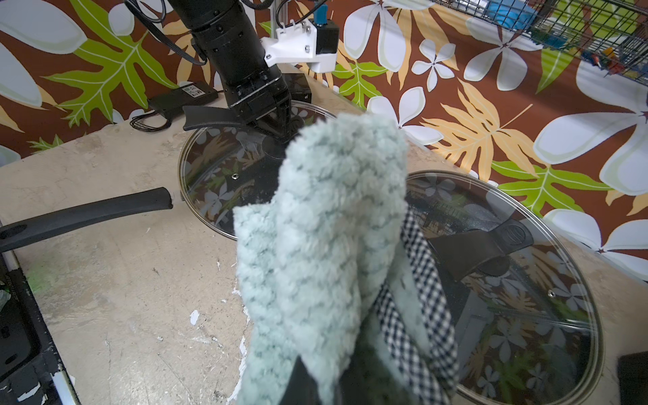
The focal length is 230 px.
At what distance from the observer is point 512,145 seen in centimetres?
49.4

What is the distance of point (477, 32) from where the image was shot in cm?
43.5

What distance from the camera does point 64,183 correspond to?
0.405m

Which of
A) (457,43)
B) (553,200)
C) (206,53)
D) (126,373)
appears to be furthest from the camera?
(553,200)

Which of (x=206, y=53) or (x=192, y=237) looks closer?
(x=206, y=53)

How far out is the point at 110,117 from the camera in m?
0.531

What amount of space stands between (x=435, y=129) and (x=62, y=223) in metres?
0.698

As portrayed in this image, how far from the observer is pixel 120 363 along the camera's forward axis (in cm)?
27.8

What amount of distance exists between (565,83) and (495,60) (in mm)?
116

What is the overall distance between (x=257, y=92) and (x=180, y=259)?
0.272 m

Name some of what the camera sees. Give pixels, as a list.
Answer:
- cloth (322, 245)

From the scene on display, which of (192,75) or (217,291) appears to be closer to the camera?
(217,291)

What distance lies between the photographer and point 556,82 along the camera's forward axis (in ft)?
1.316

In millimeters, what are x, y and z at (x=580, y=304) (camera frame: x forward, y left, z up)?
(301, -343, -127)

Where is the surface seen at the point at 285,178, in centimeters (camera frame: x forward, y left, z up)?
(6.1, 1.0, 0.6)

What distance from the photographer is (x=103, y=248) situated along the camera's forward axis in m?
0.351

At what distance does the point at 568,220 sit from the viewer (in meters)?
0.497

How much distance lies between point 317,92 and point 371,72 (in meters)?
0.163
